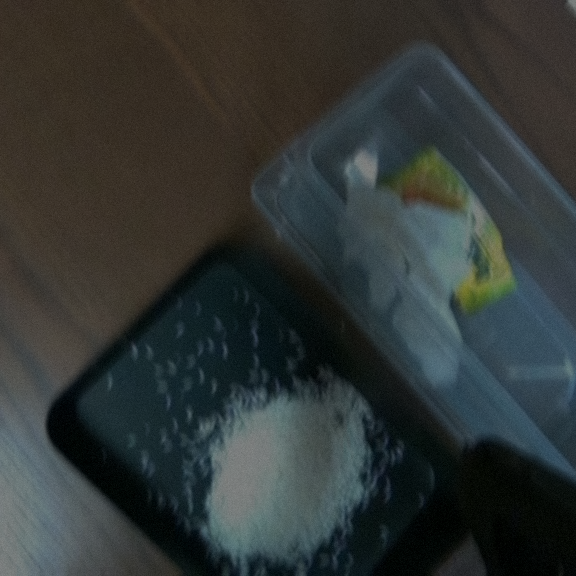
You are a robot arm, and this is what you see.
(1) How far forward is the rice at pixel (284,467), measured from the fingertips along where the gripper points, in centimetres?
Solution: About 22.8 centimeters.
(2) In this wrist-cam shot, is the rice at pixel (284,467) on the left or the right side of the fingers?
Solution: Right, that's it.
